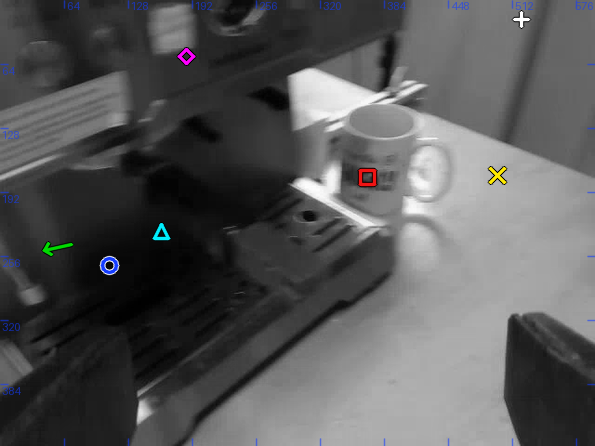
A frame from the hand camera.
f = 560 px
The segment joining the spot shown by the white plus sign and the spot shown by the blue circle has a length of 113.9 cm.
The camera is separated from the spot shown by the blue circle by 43.9 cm.
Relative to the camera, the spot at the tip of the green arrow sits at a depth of 39.1 cm.
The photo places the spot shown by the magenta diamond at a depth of 28.1 cm.
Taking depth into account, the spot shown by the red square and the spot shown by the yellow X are 18.4 cm apart.
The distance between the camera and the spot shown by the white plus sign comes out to 124.9 cm.
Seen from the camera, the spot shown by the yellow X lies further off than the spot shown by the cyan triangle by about 20.2 cm.
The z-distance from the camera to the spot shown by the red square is 58.0 cm.
